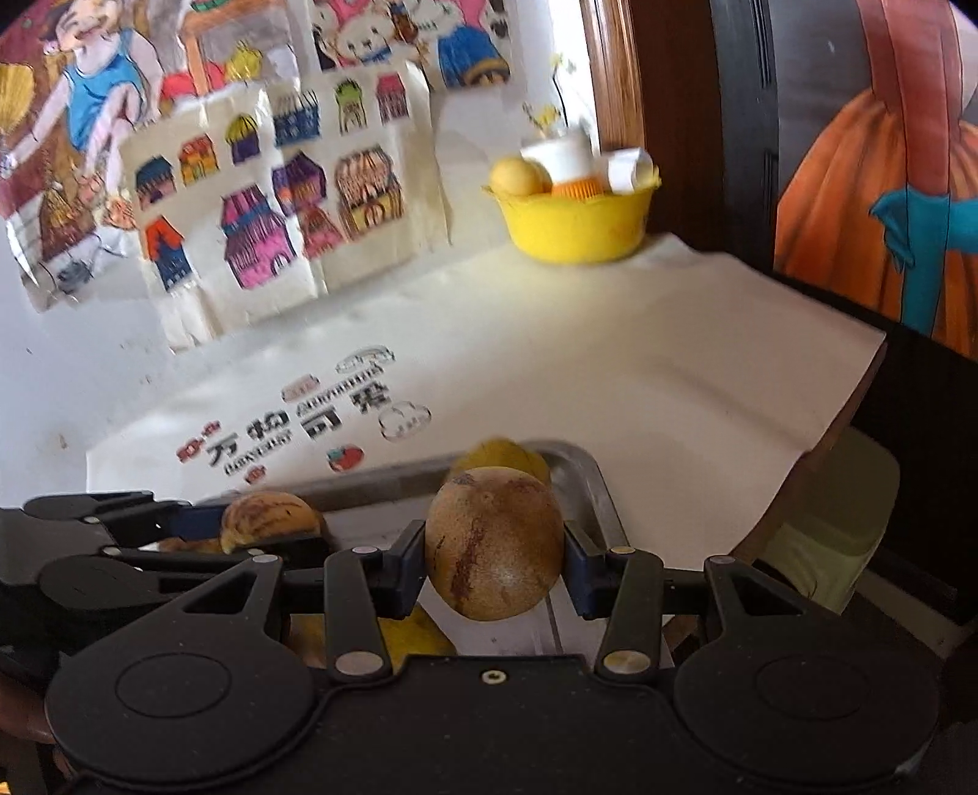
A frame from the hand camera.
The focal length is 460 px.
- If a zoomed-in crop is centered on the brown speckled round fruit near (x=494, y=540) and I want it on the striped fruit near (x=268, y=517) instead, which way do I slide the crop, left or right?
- left
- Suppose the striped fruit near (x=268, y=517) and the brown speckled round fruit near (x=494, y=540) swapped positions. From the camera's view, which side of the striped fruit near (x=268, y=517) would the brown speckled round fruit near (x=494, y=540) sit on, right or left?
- left
